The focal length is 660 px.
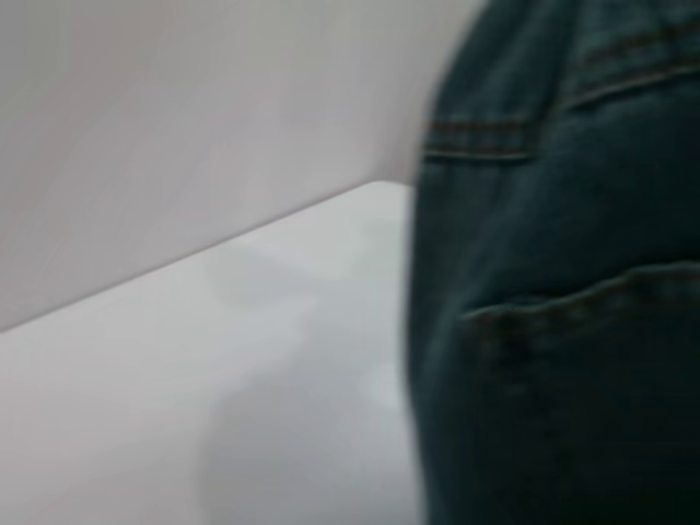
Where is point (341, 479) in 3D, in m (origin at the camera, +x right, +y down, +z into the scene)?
(-0.001, 0.092, 0.287)

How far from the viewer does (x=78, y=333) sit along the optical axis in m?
0.354

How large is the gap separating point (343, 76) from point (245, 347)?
0.862 feet

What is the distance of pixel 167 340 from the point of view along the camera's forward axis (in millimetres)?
360

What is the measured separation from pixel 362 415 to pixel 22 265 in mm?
191

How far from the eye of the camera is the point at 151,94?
371 millimetres

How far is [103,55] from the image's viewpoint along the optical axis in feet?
1.087

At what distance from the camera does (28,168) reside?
32.5 cm

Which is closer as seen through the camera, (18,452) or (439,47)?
(18,452)

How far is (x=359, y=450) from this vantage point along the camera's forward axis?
0.306 m

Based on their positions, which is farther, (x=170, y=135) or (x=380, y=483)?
(x=170, y=135)

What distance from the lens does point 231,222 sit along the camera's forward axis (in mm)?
485

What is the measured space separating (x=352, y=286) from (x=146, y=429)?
0.193 meters

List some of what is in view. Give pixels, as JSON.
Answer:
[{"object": "denim", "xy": [558, 329]}]

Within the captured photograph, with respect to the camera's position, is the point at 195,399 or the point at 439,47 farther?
the point at 439,47

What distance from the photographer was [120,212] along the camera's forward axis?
0.389 meters

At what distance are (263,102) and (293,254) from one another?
0.108 m

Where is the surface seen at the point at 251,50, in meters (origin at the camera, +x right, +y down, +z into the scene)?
(-0.059, -0.137, 0.427)
